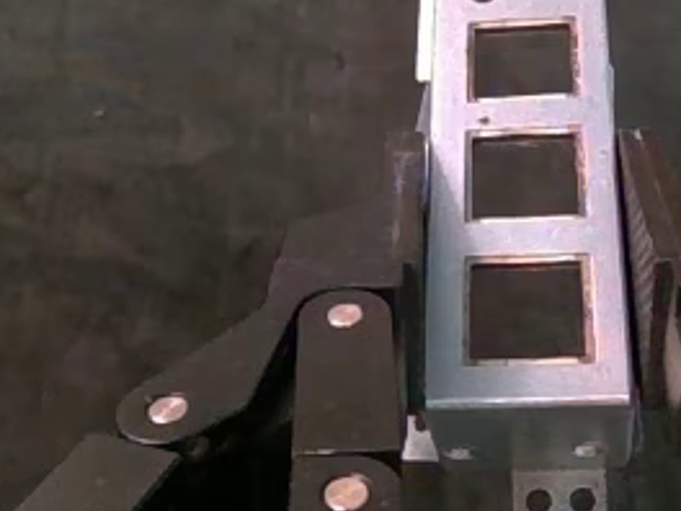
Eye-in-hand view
Tell me how far into the scene the spot at (517, 14) sits, measured from the camera. ~7 inches
The spot at (215, 40) and the spot at (429, 383): which of them is farther from the lens? The spot at (215, 40)
How far does the spot at (524, 24) lie from the point of view of this shot? ~7 inches
Check whether the spot at (664, 6) lies at a greater depth than the spot at (233, 233). Yes
please estimate depth for the spot at (305, 176) ~9 inches
How much distance lies between the spot at (215, 40) and the spot at (524, 24), point to point? ~3 inches
Roughly how far is the spot at (664, 6) from the spot at (517, 14) in the actual scene? ~6 inches
